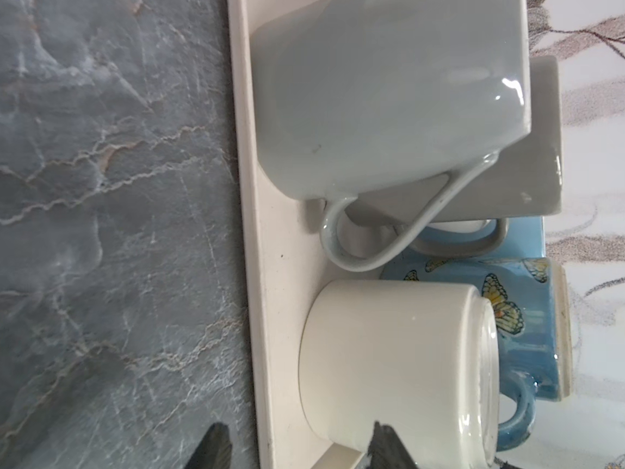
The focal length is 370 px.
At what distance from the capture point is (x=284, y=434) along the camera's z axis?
17.2cm

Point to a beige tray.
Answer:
(267, 248)

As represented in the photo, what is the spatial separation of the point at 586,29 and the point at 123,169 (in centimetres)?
59.7

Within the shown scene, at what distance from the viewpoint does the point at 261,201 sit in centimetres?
16.5

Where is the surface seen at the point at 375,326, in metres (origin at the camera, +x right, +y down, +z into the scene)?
(0.030, 0.041, 0.176)

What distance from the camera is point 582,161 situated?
48.4 cm

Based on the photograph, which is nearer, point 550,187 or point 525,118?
point 525,118

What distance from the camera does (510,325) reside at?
0.715ft

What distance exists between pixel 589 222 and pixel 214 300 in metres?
0.526

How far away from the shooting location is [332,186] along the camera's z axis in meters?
0.165

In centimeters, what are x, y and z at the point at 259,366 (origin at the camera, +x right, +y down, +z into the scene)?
(-2.2, 5.1, 15.0)

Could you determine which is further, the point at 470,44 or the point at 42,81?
the point at 470,44

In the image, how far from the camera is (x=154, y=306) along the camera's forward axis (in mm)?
120

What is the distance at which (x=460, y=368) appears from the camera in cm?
15.5

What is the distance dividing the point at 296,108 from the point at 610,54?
1.718 feet

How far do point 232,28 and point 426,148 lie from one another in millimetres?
88

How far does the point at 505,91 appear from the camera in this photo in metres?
0.117

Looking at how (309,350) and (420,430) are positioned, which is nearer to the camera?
(420,430)
